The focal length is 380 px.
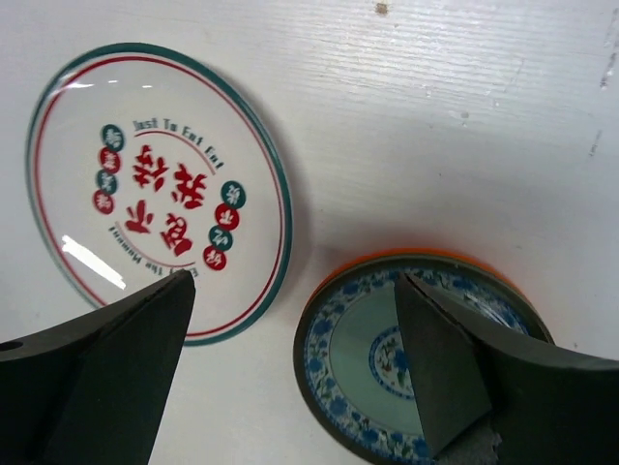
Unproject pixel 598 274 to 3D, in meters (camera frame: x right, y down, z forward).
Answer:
(0.156, 0.020, 0.202)

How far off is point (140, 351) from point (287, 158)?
153 mm

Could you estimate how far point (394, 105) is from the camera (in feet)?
0.672

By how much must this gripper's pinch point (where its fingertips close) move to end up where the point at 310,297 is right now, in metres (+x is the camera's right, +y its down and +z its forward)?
(0.007, 0.020, 0.085)

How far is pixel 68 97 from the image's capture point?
25.2 centimetres

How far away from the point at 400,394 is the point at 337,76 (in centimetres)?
19.8

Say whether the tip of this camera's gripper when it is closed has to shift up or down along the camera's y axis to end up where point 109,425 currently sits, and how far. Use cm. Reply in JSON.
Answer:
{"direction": "down", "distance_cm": 2.8}

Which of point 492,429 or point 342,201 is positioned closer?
point 492,429

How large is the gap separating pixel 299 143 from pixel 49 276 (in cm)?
25.4

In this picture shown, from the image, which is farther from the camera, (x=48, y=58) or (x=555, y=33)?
(x=48, y=58)

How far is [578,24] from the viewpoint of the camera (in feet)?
0.566

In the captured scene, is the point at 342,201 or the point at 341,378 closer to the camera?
the point at 342,201

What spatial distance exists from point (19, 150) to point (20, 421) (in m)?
0.302

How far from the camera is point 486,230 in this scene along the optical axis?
211mm

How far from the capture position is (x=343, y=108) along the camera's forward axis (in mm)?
213

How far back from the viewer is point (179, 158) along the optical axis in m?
0.252

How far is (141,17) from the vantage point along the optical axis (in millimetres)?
229

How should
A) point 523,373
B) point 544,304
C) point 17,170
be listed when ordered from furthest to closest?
point 17,170 → point 544,304 → point 523,373

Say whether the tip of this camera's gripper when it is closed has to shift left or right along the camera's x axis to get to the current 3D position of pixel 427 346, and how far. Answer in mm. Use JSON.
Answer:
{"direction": "right", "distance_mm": 41}

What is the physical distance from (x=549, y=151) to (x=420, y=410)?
0.151 meters

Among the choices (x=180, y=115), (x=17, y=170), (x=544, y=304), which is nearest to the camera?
(x=544, y=304)

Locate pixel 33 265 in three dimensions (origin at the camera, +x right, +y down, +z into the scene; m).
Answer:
(-0.240, 0.024, 0.325)

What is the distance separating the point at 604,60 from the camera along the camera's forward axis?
174mm

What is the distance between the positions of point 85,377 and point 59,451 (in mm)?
14

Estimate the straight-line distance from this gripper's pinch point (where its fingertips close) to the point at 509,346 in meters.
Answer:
0.086

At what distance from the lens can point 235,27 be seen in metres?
0.215

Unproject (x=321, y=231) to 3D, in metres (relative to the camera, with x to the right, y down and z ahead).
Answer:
(0.007, -0.004, 0.239)
